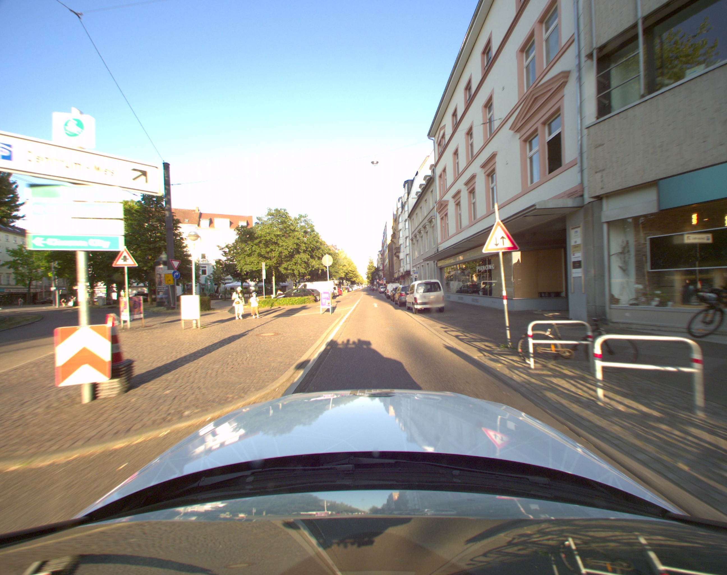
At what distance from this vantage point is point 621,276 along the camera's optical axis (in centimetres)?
776

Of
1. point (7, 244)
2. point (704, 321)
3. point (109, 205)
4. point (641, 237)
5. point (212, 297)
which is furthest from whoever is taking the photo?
point (7, 244)

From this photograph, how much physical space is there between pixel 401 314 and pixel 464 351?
350 inches

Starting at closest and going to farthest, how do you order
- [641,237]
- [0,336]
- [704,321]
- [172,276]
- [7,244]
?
[704,321] → [641,237] → [0,336] → [172,276] → [7,244]

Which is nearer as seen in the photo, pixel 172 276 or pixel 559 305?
pixel 559 305

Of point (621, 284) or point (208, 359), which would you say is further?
point (621, 284)

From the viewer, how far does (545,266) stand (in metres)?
12.3

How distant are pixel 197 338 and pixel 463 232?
55.4ft

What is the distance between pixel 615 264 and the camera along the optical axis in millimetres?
7772

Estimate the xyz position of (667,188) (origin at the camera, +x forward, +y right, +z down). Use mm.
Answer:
(6278, 6887, -2215)

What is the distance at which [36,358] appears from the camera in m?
6.63

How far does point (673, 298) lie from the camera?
21.7ft

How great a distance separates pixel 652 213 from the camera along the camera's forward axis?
6766mm

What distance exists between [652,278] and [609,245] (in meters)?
1.38

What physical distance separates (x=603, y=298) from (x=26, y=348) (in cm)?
1696

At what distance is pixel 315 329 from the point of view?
32.4 ft

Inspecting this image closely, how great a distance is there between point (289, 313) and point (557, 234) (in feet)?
47.5

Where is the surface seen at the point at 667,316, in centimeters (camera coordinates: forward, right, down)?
(658, 723, 72)

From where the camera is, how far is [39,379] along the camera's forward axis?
4809mm

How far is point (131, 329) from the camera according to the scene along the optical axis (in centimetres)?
1073

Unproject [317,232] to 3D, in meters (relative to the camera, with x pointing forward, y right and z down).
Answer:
(34.13, -6.41, -6.63)

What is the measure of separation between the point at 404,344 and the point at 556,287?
29.7 ft

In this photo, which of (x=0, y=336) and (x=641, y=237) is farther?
(x=0, y=336)
